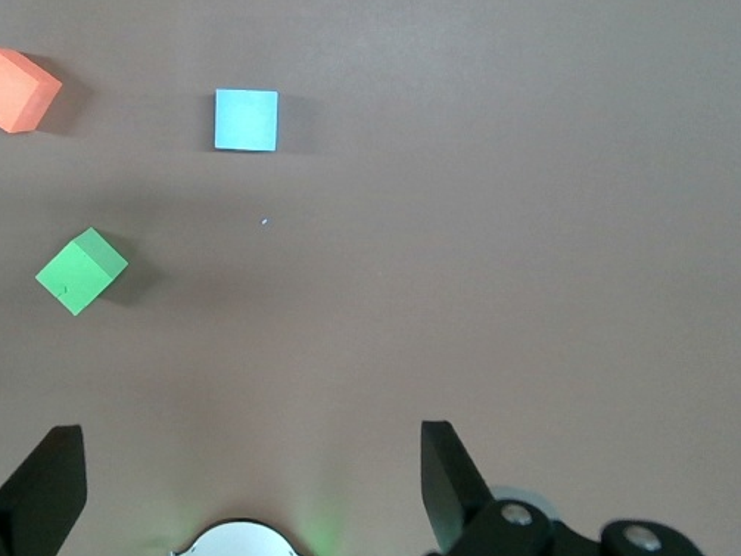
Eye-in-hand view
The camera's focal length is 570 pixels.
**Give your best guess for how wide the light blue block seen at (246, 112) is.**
6.0 cm

